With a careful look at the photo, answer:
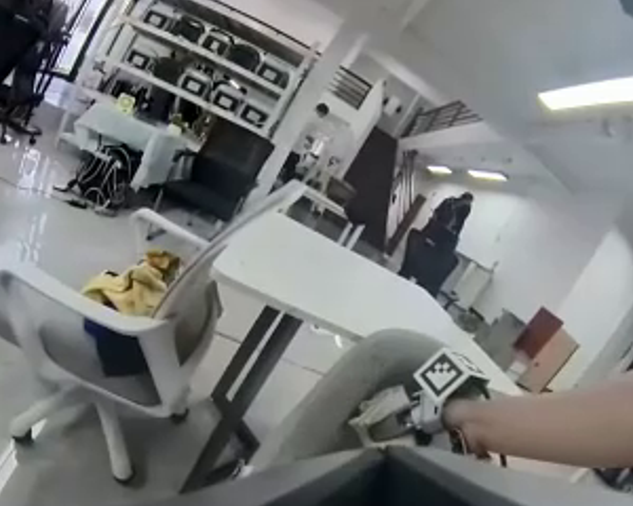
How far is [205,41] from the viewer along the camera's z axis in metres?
2.890

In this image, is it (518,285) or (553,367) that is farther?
(518,285)

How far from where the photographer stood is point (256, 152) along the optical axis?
8.036 feet

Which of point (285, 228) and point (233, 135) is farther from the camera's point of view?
point (233, 135)

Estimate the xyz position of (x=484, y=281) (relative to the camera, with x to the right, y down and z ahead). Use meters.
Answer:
(2.605, 0.404, 4.494)

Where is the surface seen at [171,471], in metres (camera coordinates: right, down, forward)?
(-0.487, 0.670, 0.850)

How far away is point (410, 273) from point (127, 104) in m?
2.804

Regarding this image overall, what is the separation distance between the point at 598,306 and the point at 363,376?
4639 mm

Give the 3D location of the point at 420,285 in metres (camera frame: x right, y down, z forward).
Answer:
(0.864, 0.263, 2.526)

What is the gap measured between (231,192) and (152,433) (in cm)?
180.3

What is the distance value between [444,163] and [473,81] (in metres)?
2.562

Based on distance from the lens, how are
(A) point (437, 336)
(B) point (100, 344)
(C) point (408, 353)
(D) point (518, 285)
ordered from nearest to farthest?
(C) point (408, 353)
(B) point (100, 344)
(A) point (437, 336)
(D) point (518, 285)

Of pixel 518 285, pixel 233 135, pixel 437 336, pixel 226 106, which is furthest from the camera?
pixel 518 285

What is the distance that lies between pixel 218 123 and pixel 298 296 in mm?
2303

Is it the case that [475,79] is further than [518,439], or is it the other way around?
[475,79]

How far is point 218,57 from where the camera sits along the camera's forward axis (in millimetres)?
2825

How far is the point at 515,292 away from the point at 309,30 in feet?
24.966

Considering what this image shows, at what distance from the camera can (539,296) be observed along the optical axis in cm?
355.9

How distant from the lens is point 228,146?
7.933 feet

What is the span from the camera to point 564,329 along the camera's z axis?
9.809 feet

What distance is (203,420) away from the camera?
1.097 meters

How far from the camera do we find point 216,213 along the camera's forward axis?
2148mm

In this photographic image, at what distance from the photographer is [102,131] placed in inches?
92.48
